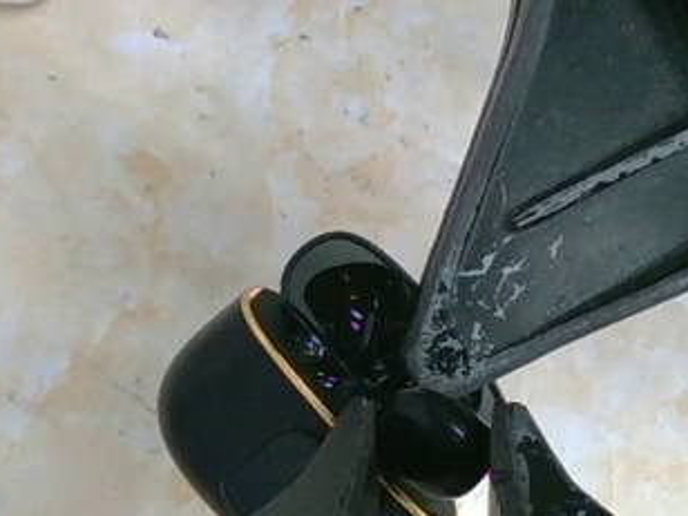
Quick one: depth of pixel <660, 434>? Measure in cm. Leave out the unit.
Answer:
38
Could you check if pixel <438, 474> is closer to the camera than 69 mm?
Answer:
no
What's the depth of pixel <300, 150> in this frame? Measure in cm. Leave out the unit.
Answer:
38
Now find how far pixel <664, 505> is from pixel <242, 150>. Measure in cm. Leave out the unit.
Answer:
21
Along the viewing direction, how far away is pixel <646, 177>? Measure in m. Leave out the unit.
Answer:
0.17
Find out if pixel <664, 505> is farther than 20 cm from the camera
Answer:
yes
